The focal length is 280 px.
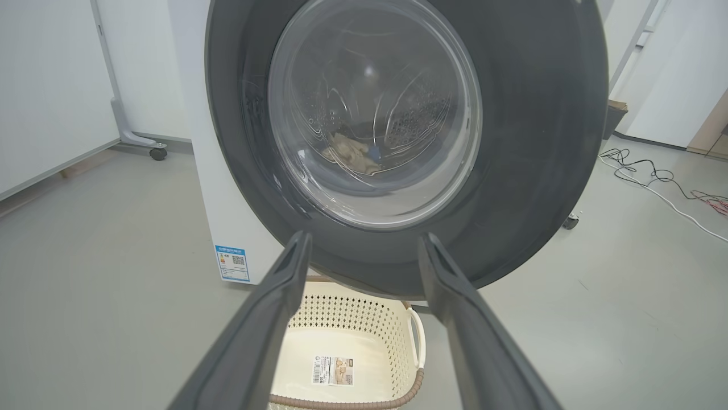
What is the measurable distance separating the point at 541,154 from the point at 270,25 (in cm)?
35.6

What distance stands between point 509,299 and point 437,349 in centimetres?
28.5

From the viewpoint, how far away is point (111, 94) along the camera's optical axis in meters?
1.060

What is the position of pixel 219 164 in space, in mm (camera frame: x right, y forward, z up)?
(-253, 484, 60)

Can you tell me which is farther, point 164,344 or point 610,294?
point 610,294

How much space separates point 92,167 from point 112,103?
269 mm

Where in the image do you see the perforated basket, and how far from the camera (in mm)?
(392,336), 563 mm

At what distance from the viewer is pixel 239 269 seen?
629 mm

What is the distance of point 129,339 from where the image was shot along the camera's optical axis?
21.33 inches

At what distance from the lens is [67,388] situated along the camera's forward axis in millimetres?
451

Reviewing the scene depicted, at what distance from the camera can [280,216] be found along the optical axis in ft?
1.546

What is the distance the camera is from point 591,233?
112.0 cm

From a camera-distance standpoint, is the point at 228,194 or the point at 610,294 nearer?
the point at 228,194

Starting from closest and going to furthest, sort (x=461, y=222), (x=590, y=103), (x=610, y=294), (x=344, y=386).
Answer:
(x=590, y=103), (x=461, y=222), (x=344, y=386), (x=610, y=294)

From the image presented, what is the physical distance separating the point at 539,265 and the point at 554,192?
2.629ft

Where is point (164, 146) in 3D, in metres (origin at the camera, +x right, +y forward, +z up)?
(-0.867, 1.184, 0.228)

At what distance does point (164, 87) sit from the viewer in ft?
3.472

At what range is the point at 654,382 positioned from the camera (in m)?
0.596
